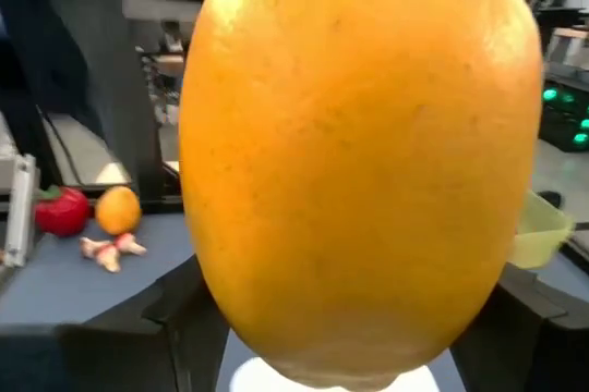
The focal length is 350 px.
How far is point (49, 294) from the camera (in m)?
0.41
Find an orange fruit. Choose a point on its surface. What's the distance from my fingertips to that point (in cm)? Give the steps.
Where the fingertips would meet: pixel (322, 255), depth ≈ 10.9 cm
Orange fruit: pixel (359, 120), depth ≈ 5.4 cm
Forward = object depth - fingertip depth = 5.4 - 10.9 = -5.5 cm
Right of the fingertips ≈ 0.0 cm
Down from the fingertips ≈ -3.0 cm
Total distance = sqrt(forward^2 + right^2 + down^2) = sqrt((-5.5)^2 + 0.0^2 + (-3.0)^2) = 6.3 cm
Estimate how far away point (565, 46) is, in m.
3.33
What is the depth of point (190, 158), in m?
0.07
